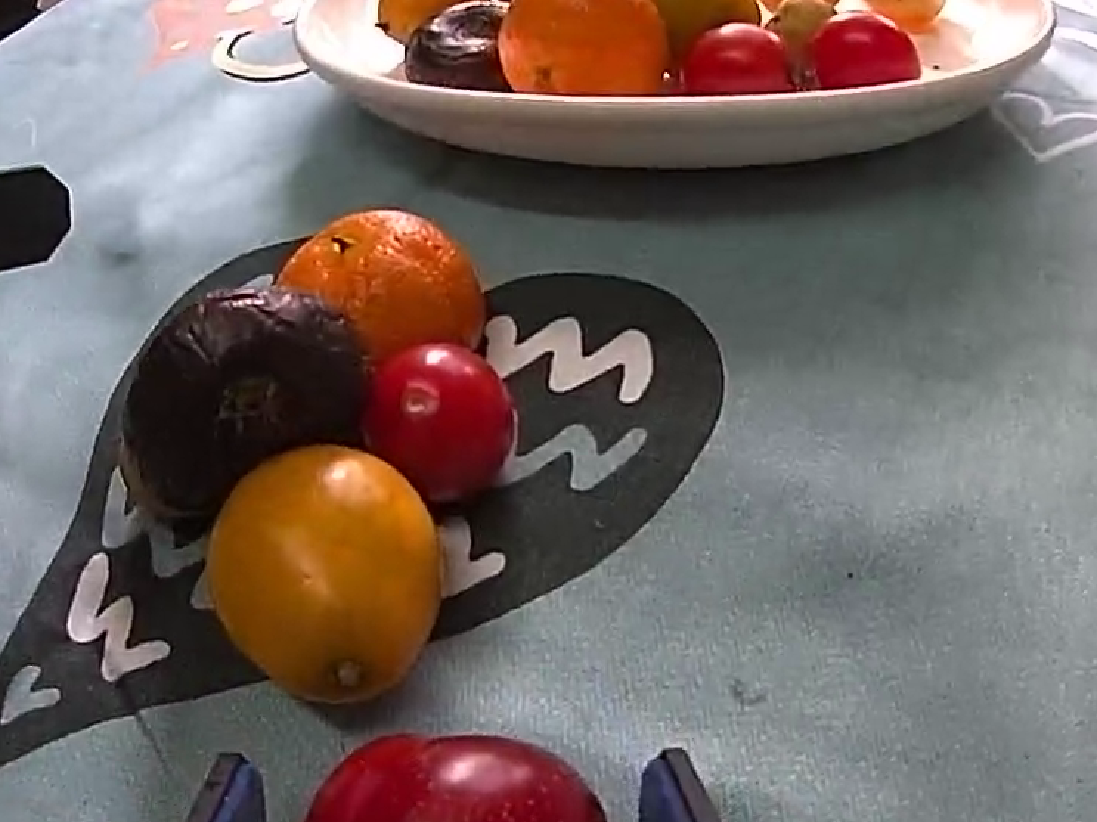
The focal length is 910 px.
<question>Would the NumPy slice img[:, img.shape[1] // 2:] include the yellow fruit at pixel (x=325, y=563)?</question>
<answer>no</answer>
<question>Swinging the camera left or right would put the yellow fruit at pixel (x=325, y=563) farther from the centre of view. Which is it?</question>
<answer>right</answer>
